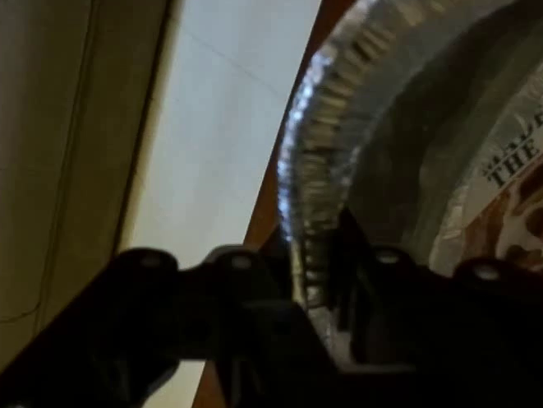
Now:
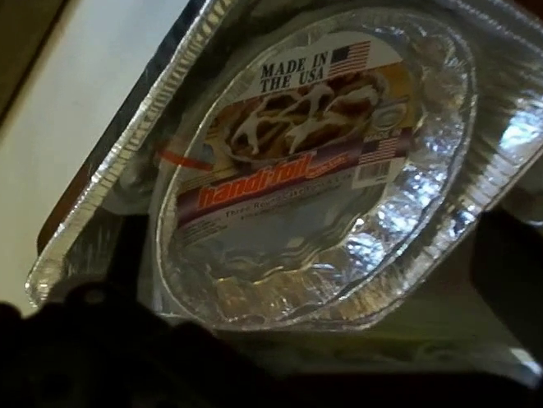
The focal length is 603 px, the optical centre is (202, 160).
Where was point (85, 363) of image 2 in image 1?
on the gripper
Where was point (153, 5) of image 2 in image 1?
[234, 131]
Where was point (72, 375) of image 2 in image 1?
on the gripper
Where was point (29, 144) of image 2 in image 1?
hidden
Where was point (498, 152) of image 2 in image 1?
out of view
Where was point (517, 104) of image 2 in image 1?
out of view
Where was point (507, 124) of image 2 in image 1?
out of view
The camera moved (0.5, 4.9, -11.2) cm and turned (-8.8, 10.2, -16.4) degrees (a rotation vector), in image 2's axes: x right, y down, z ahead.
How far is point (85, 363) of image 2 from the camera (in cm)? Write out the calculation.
Match in image 1: it moves with the camera, so can't triangulate
Depth ≈ 11.4 cm
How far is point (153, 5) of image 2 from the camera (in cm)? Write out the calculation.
Match in image 1: (234, 131)
Lens distortion: small
Without the rotation = (234, 131) rotated by (8.8, -10.2, 16.4) degrees = (148, 32)
Shift in y = 32 − 5 = 27 px
Pixels from centre = 32 − 160 = -128 px
Depth = (focal length × move down − pixels from centre × move ahead) / shift = (603 × 4.9 − (-128) × (-11.2)) / 27 = (2954.7 − 1433.6) / 27 = 1521.1 / 27 = 56.3 cm
